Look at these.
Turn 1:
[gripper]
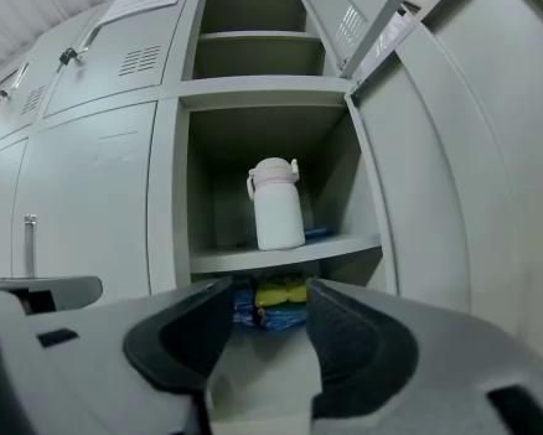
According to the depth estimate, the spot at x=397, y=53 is 13.7 cm from the camera.
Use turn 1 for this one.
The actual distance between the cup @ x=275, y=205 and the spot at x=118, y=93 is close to 29.5 cm.
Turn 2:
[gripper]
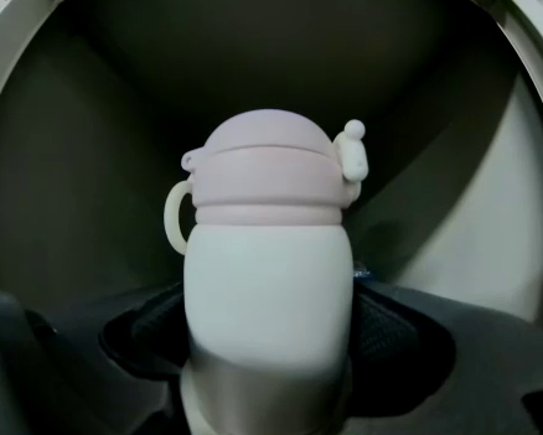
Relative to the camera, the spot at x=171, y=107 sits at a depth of 18.9 cm.
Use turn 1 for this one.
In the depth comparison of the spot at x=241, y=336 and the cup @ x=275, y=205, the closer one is the cup @ x=275, y=205.
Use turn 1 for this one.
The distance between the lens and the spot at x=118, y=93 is 19.3 cm.
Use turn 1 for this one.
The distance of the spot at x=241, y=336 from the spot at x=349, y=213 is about 37.7 cm.
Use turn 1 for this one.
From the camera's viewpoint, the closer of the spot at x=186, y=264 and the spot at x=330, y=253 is the spot at x=186, y=264.
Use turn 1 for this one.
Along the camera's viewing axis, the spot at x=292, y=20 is 38.8 cm out.
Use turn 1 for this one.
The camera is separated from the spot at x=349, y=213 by 38.3 cm.
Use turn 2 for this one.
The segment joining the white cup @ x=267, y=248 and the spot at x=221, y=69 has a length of 17.6 cm.
